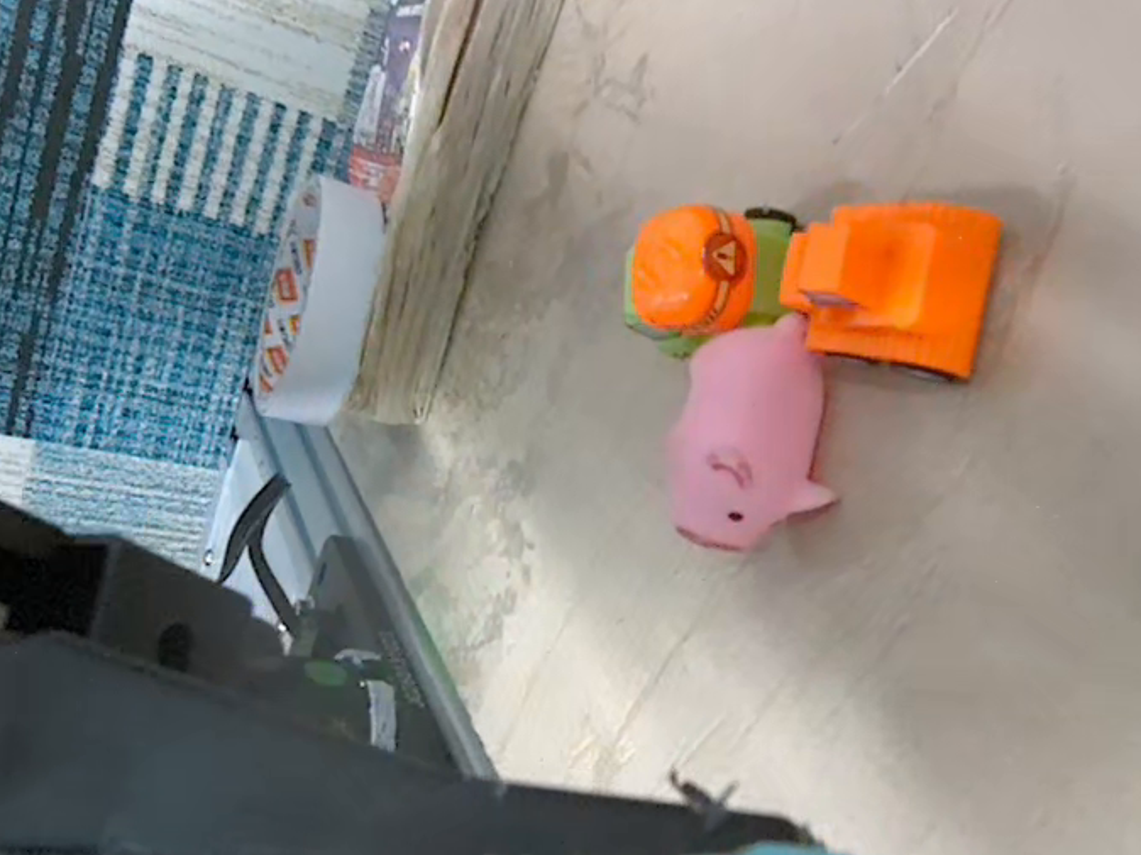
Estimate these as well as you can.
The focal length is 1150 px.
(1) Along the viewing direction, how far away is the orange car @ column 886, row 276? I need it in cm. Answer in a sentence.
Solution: The depth of the orange car @ column 886, row 276 is 21.4 cm.
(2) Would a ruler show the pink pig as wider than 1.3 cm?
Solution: Yes.
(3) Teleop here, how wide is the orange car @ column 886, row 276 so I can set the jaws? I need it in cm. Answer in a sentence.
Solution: The orange car @ column 886, row 276 is approximately 3.8 cm in width.
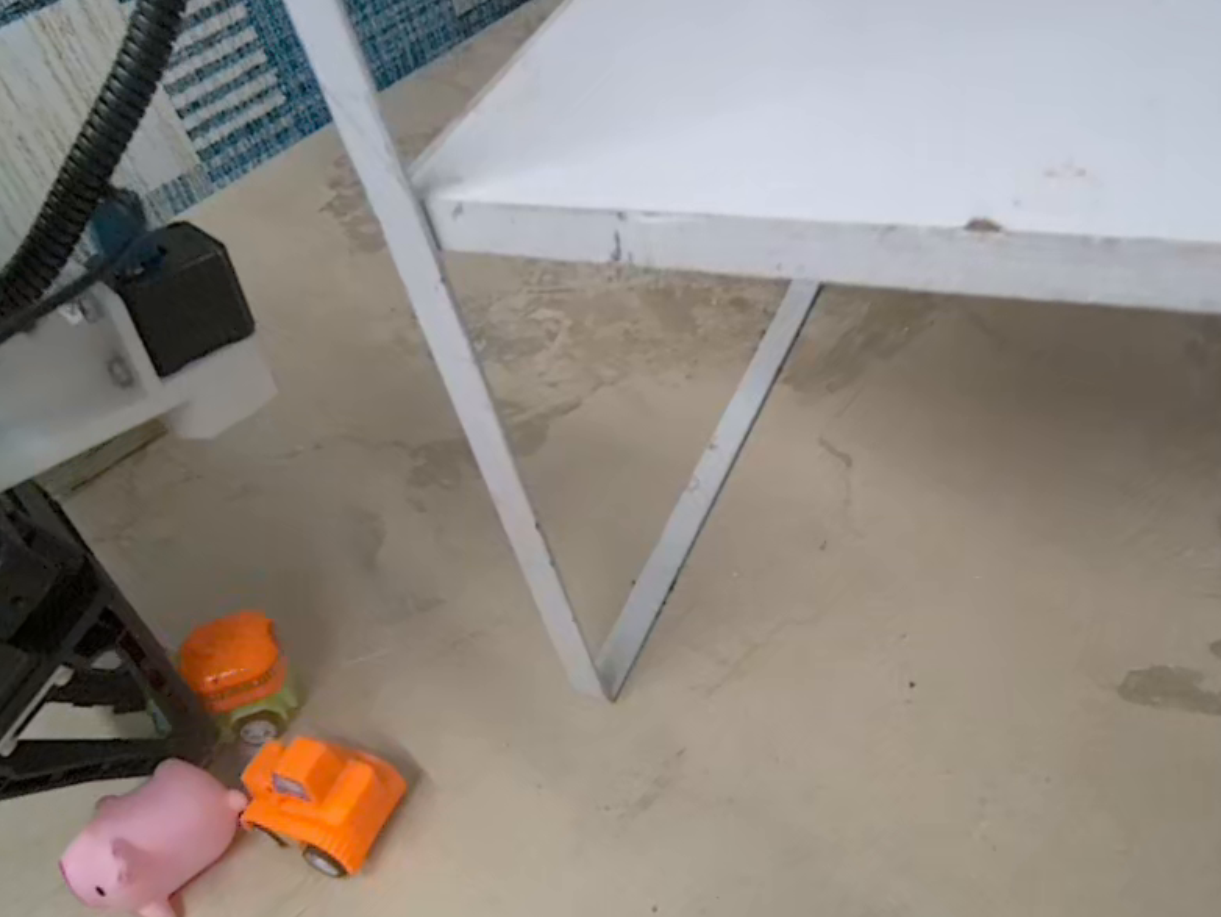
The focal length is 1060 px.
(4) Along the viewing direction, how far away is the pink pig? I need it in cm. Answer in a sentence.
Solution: The depth of the pink pig is 30.2 cm.
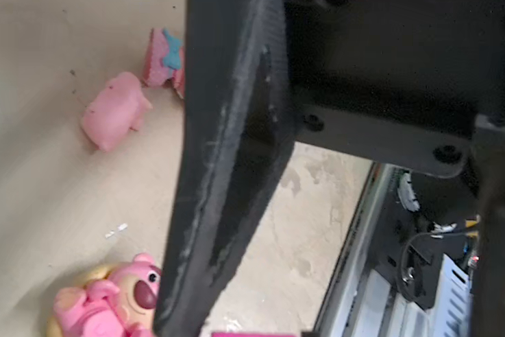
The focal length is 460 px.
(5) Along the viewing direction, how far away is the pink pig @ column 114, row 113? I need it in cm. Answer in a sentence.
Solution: The depth of the pink pig @ column 114, row 113 is 27.2 cm.
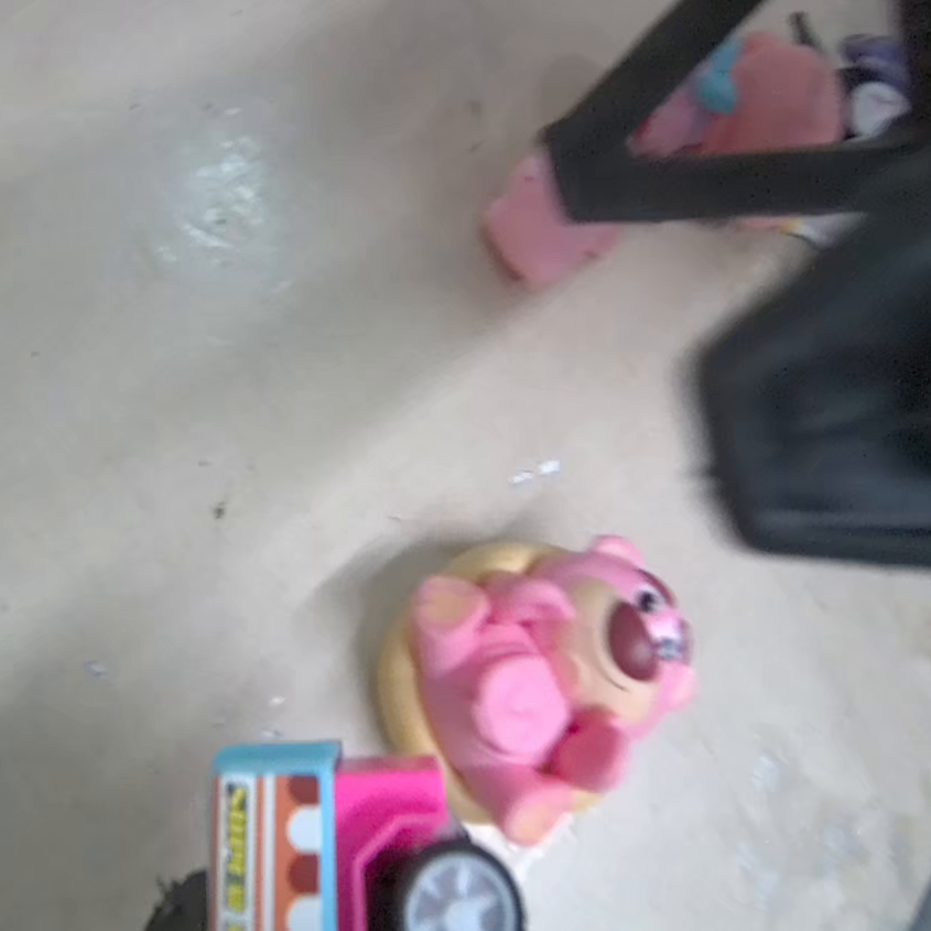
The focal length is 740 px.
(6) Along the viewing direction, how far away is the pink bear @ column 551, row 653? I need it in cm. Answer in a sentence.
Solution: The depth of the pink bear @ column 551, row 653 is 13.9 cm.
